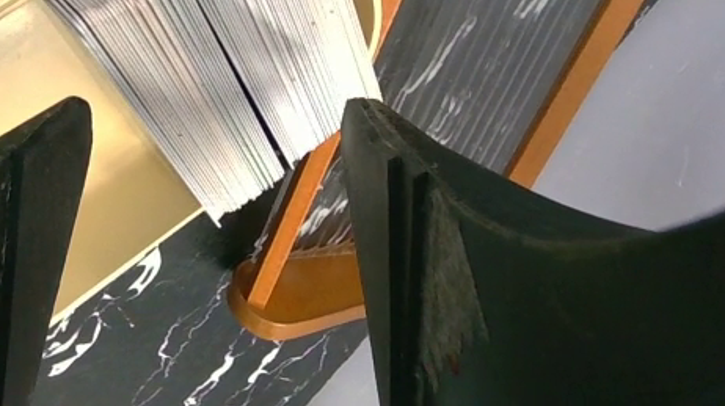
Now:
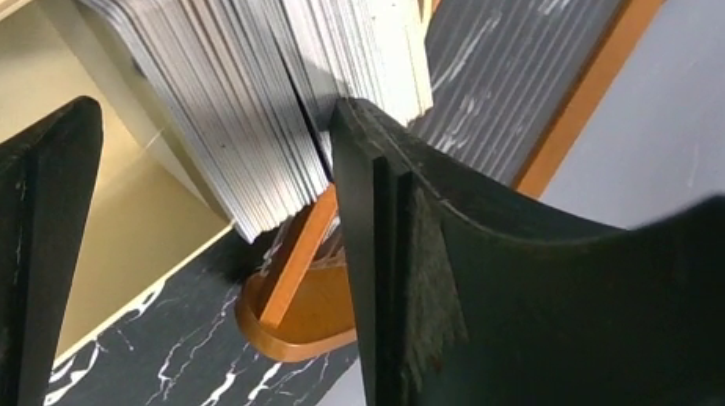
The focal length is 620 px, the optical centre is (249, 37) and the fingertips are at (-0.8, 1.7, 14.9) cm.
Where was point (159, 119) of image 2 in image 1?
[124, 111]
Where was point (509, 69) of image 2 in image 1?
[487, 70]
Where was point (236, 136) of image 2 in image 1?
[191, 126]
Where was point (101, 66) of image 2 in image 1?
[84, 67]
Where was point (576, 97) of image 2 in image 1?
[559, 97]
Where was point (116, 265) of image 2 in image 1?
[105, 240]
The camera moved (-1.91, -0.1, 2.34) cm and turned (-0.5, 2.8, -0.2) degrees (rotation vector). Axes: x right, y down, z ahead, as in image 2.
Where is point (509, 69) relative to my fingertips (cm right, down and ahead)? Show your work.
Match in image 1: (487, 70)
Lens distortion: small
Without the rotation = (487, 70) rotated by (0.5, -2.8, 0.2) degrees = (453, 65)
Disparity in x = 453 - 509 = -56 px
Pixels from centre = 453 - 249 = 204 px
Depth = (focal length * move right - pixels from centre * move ahead) / disparity = (620 * (-1.91) - 204 * 2.34) / (-56) = (-1184.2 - 477.36) / (-56) = -1661.56 / (-56) = 29.7 cm
Right of the camera = (x - centre x) * depth / focal length = (509 - 249) * 29.7 / 620 = 12.5 cm
Down from the camera = (y - centre y) * depth / focal length = (69 - 37) * 29.7 / 620 = 1.5 cm
From the fingertips = (right, down, depth) - fingertips = (12.5, 1.5, 29.7) - (-0.8, 1.7, 14.9) = (13.3, -0.2, 14.8) cm
Between the fingers? no
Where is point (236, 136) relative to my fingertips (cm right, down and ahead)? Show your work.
Match in image 1: (191, 126)
Lens distortion: small
Without the rotation = (191, 126) rotated by (0.5, -2.8, 0.2) degrees = (160, 121)
Disparity in x = 160 - 236 = -76 px
Pixels from centre = 160 - 249 = -89 px
Depth = (focal length * move right - pixels from centre * move ahead) / disparity = (620 * (-1.91) - (-89) * 2.34) / (-76) = (-1184.2 - (-208.26)) / (-76) = -975.94 / (-76) = 12.8 cm
Right of the camera = (x - centre x) * depth / focal length = (236 - 249) * 12.8 / 620 = -0.3 cm
Down from the camera = (y - centre y) * depth / focal length = (136 - 37) * 12.8 / 620 = 2.0 cm
From the fingertips = (right, down, depth) - fingertips = (-0.3, 2.0, 12.8) - (-0.8, 1.7, 14.9) = (0.5, 0.3, -2.1) cm
Between the fingers? maybe
